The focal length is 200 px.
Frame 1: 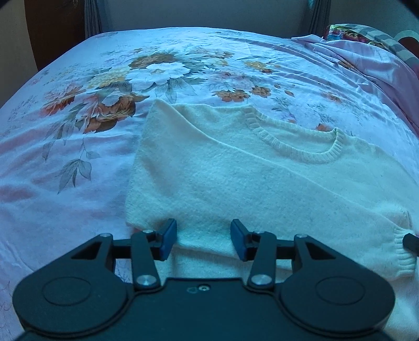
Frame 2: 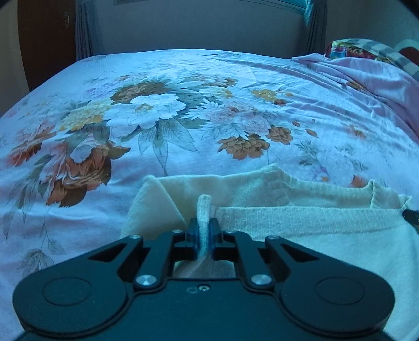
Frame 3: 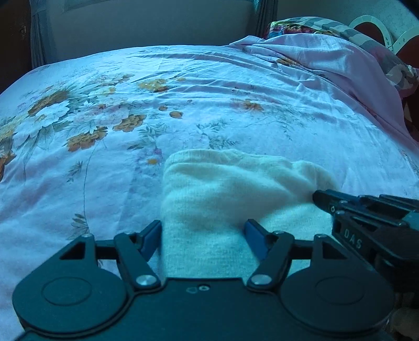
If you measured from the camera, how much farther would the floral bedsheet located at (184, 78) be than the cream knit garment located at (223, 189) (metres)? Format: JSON {"answer_m": 0.240}
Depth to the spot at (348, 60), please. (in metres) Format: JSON {"answer_m": 0.397}
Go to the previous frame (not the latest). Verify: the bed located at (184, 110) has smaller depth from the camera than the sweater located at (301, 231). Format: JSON {"answer": false}
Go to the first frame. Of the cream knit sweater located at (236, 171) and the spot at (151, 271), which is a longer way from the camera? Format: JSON {"answer": "cream knit sweater located at (236, 171)"}
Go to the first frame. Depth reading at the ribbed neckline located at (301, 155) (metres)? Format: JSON {"answer_m": 0.229}
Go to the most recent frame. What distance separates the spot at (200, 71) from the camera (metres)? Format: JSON {"answer_m": 0.445}
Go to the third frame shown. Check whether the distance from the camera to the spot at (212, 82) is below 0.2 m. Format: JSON {"answer": false}
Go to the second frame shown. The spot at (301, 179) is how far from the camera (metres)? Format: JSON {"answer_m": 0.196}
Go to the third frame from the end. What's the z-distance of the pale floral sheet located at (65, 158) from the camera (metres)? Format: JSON {"answer_m": 0.216}
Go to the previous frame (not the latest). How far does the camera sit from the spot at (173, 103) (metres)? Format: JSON {"answer_m": 0.308}
